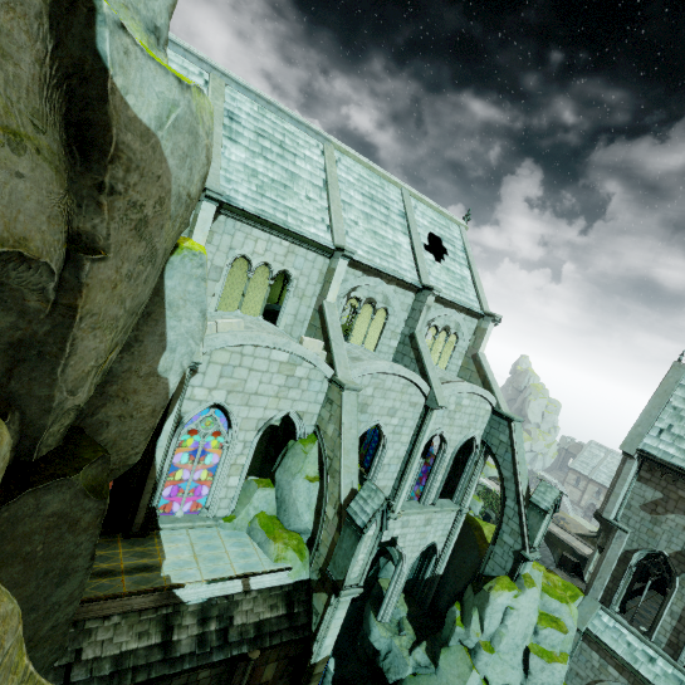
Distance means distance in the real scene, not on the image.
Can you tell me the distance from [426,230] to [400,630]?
23.7 m

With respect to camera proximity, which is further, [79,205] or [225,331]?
[225,331]

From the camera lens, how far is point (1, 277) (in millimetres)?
5084

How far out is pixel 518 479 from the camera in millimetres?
20812

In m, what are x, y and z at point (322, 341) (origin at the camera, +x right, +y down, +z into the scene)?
(-0.83, -0.05, 17.65)

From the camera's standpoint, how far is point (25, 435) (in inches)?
244

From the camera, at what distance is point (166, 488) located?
28116 mm

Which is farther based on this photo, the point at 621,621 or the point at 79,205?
the point at 621,621

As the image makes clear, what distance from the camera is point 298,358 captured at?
15307 mm

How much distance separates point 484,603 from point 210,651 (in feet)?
44.8

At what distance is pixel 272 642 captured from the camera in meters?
13.1

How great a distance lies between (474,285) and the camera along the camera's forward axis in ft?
85.5

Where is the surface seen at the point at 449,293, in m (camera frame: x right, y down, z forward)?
(6.36, -2.89, 23.43)

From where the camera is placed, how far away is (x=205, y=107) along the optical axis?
709 cm

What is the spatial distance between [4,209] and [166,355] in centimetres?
456

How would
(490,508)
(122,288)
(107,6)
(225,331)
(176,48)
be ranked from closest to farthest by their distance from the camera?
(107,6), (122,288), (225,331), (176,48), (490,508)

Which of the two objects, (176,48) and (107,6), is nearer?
(107,6)

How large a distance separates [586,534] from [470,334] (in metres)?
42.5

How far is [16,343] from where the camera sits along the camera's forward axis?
5.74 m

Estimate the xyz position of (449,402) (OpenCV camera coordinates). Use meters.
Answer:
(5.66, 3.17, 20.80)

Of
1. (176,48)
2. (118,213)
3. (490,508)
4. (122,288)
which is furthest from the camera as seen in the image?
(490,508)

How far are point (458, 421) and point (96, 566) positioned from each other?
16689 mm

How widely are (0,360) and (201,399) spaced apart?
832cm
